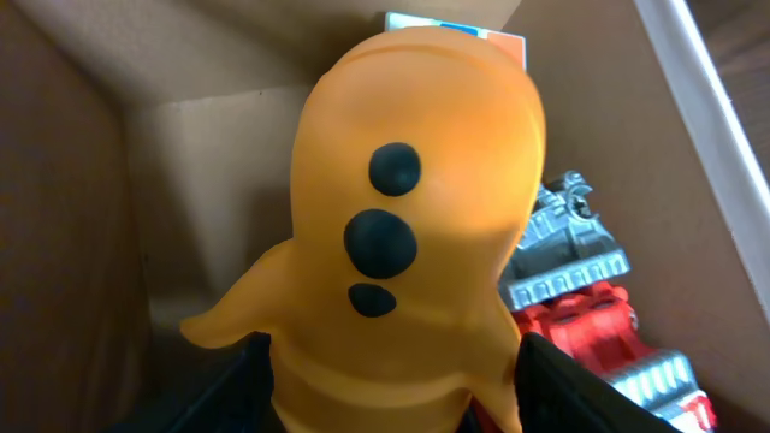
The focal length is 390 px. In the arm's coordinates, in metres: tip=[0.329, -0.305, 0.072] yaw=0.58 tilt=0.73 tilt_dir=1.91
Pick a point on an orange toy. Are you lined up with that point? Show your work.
Orange toy: pixel (409, 217)
Spot straight below the gripper: (383, 355)
Gap right in the image ~ 0.001 m
Gap up in the image ~ 0.029 m
Image right, in the arm's axes = (cos(yaw), sin(yaw)) = (cos(0.58), sin(0.58)) = (0.836, 0.548)
Image up, in the arm's axes = (-sin(yaw), cos(yaw)) = (-0.548, 0.836)
Move = gap right * image right + gap up * image up = 0.001 * (0.836, 0.548) + 0.029 * (-0.548, 0.836) = (-0.015, 0.025) m
Target = tip + move = (0.329, -0.305) + (-0.015, 0.025) = (0.314, -0.280) m
Distance to move = sqrt((-0.015)**2 + 0.025**2) = 0.029 m
Lined up (within 0.02 m)? 0.029 >= 0.02, so no
